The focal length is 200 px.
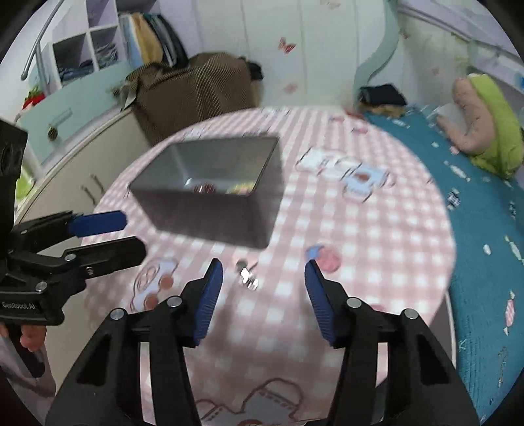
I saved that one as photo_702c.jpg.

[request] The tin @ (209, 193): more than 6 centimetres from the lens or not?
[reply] Yes.
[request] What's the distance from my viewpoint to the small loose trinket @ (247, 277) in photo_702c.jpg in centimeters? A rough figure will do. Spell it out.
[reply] Seventeen centimetres.
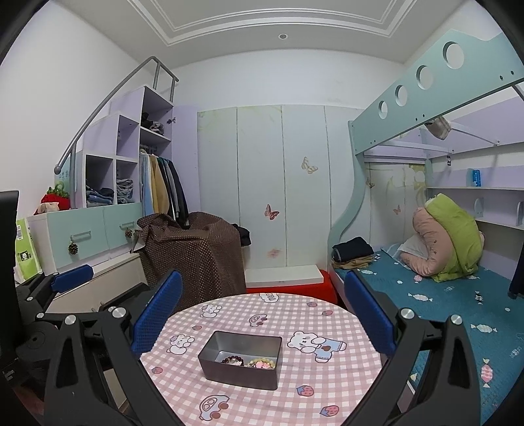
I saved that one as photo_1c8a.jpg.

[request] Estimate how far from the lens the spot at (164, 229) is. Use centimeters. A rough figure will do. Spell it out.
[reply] One hundred fifteen centimetres.
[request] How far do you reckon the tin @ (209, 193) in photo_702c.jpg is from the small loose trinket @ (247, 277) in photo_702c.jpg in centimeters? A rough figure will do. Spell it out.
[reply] Eight centimetres.
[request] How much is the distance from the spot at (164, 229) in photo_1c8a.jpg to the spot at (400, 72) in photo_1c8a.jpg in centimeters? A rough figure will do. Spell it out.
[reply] Two hundred eighty-one centimetres.
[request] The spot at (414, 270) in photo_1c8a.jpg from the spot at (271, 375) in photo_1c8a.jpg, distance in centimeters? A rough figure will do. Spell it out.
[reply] One hundred forty-two centimetres.
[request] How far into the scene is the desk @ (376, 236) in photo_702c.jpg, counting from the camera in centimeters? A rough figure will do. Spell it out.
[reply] Seventeen centimetres.
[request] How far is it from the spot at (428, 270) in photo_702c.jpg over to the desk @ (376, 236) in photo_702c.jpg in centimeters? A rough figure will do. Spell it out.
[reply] Six centimetres.
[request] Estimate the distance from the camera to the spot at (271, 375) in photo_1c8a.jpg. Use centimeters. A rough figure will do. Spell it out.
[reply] Twenty-six centimetres.
